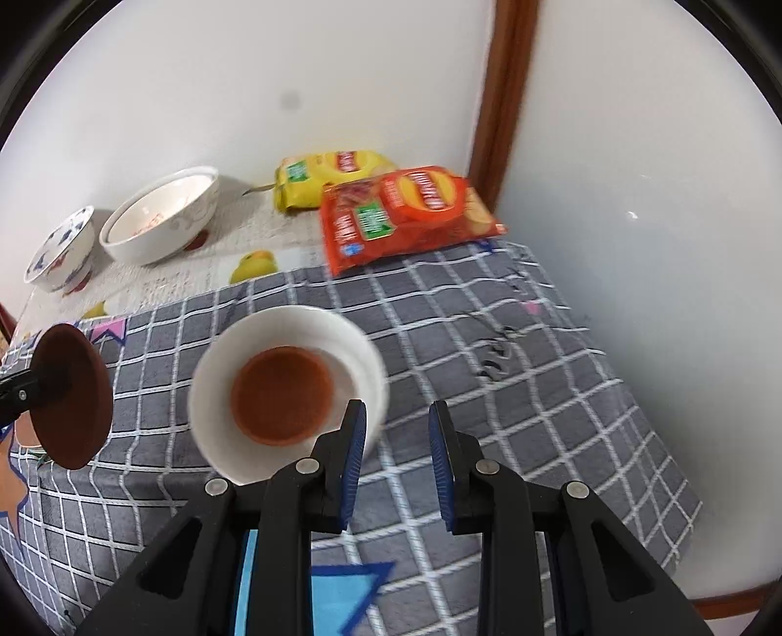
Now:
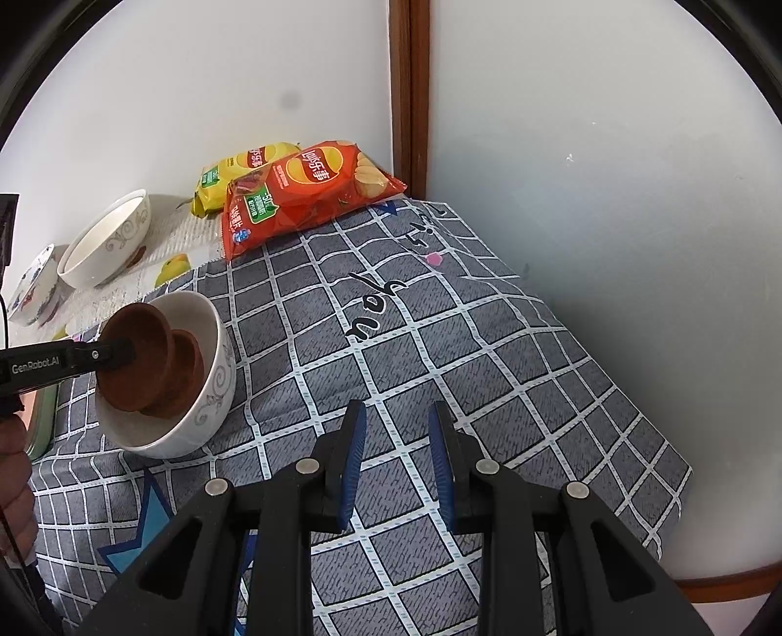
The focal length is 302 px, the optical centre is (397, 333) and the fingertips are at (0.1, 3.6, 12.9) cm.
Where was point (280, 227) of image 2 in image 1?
[392, 248]
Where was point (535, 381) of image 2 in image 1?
[611, 427]
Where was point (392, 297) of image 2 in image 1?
[511, 343]
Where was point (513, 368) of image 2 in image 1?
[599, 415]
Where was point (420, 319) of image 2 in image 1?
[535, 367]
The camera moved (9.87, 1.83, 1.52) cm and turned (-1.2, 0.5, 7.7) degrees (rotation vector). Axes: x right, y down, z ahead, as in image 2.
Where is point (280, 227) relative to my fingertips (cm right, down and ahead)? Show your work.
Match in image 1: (392, 248)
Lens distortion: too large to triangulate
Estimated depth ≈ 27.3 cm
Right of the camera ≈ -11.7 cm
Down from the camera ≈ -10.6 cm
Offset = (right, down, depth) - fingertips = (-11.7, -10.6, 27.3) - (0.1, 3.6, 12.9) = (-11.8, -14.2, 14.4) cm
Between the fingers? no
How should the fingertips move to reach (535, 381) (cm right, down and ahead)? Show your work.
Match in image 1: (611, 427)
Lens distortion: too large to triangulate
Estimated depth ≈ 19.3 cm
Right of the camera ≈ 9.6 cm
Down from the camera ≈ 3.4 cm
Offset = (right, down, depth) - fingertips = (9.6, 3.4, 19.3) - (0.1, 3.6, 12.9) = (9.5, -0.2, 6.4) cm
Between the fingers? no
